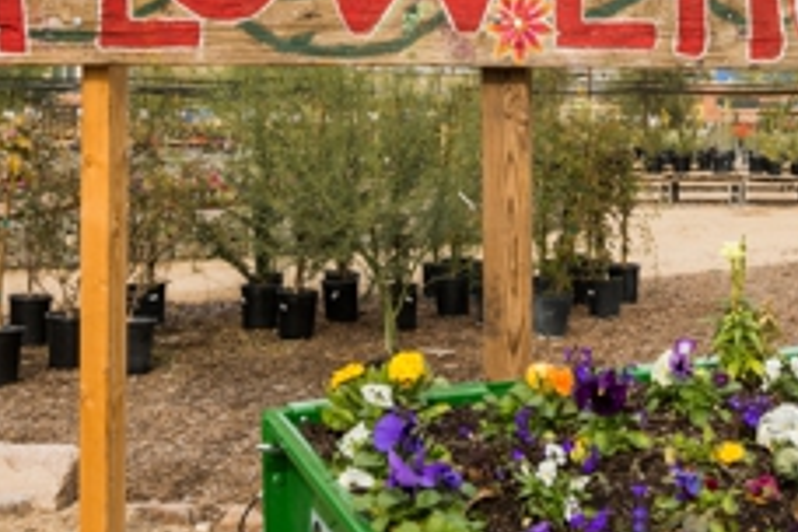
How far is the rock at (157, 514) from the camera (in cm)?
528.9
